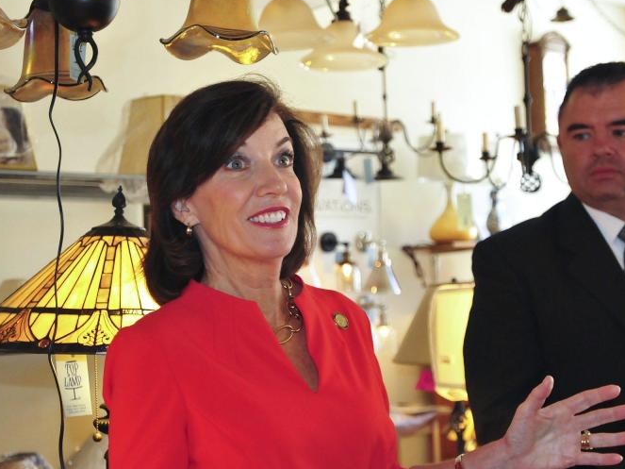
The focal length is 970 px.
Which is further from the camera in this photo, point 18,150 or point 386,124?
point 386,124

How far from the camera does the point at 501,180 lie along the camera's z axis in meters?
6.29

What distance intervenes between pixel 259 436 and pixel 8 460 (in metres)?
1.89

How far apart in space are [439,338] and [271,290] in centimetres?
160

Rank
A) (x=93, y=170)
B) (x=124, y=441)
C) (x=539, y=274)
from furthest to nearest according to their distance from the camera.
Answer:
(x=93, y=170), (x=539, y=274), (x=124, y=441)

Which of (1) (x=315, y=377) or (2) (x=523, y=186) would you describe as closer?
(1) (x=315, y=377)

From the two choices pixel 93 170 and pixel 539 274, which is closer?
pixel 539 274

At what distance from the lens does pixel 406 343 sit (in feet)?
12.7

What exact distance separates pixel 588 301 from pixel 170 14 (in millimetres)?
3011

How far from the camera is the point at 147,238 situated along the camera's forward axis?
201 centimetres

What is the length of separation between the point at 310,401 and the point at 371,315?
3.95m

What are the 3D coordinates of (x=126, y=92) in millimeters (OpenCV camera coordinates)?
(-854, -655, 4446)

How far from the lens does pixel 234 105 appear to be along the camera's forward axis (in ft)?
5.43

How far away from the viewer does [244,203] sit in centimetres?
162

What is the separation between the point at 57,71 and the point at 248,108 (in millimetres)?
353

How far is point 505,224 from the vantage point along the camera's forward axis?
20.8 feet

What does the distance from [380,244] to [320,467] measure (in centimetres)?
394

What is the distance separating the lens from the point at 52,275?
6.20ft

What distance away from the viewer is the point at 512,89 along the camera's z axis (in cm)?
652

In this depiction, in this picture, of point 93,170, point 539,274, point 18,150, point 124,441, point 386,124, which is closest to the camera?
point 124,441

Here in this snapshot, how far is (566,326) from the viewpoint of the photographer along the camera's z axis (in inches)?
85.0

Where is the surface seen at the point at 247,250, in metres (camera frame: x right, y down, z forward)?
(-0.11, 0.03, 1.63)

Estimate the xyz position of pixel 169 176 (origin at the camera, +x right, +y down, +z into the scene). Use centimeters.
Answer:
(-25, -10, 167)
